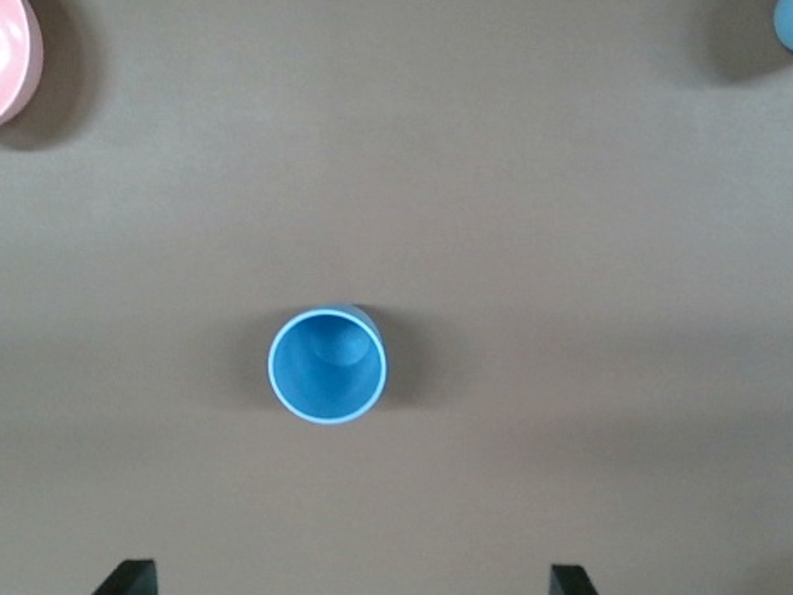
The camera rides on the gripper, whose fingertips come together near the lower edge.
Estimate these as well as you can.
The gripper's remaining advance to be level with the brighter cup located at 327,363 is 15.4 in.
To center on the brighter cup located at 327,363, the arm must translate left.
